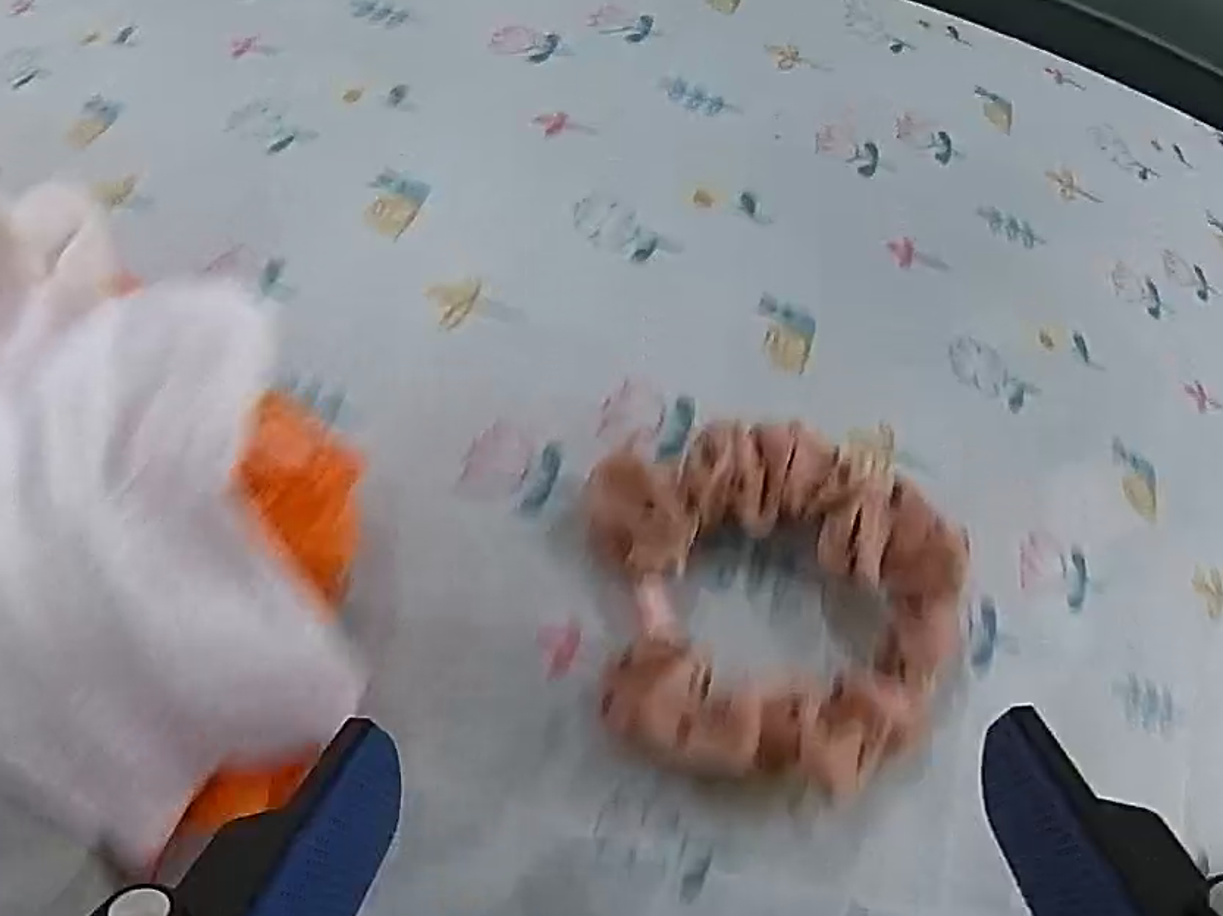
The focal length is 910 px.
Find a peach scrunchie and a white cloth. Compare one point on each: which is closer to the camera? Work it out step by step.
Peach scrunchie: pixel (767, 479), depth ≈ 17.1 cm
White cloth: pixel (24, 558), depth ≈ 9.4 cm
Comparison: 9.4 < 17.1
Closer to the camera: white cloth
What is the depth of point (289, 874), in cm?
7.9
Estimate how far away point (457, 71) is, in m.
0.224
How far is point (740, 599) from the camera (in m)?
0.174
